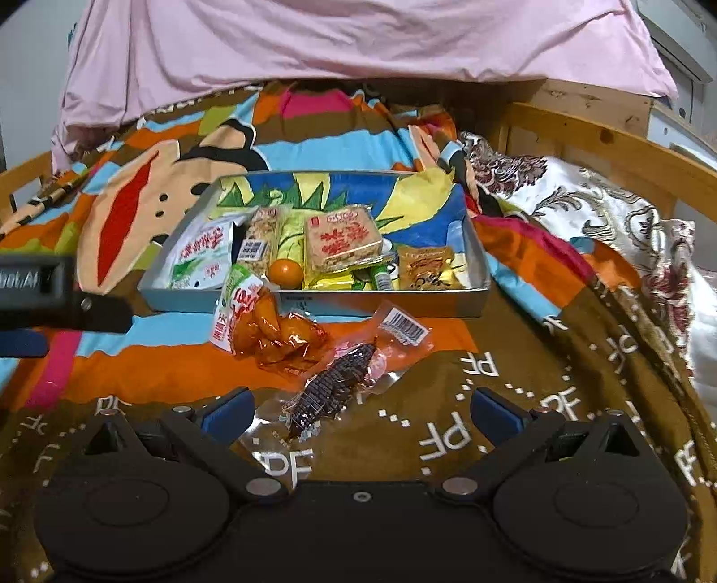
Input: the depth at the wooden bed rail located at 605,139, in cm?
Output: 35
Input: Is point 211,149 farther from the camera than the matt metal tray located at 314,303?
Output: yes
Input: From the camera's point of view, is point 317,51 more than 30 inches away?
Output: no
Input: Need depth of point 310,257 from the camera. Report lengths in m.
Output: 0.33
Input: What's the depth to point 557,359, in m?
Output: 0.23
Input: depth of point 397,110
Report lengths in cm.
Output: 60
